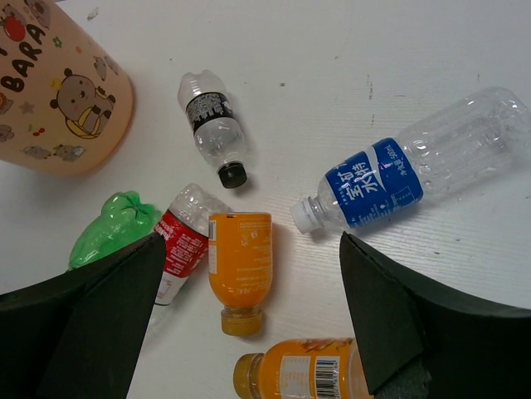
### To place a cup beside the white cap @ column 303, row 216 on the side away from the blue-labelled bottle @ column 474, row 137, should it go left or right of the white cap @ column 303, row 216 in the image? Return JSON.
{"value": "left"}

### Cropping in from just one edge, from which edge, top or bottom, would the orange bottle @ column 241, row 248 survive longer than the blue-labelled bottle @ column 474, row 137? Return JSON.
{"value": "top"}

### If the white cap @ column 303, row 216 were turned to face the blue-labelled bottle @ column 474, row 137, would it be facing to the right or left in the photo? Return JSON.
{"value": "right"}

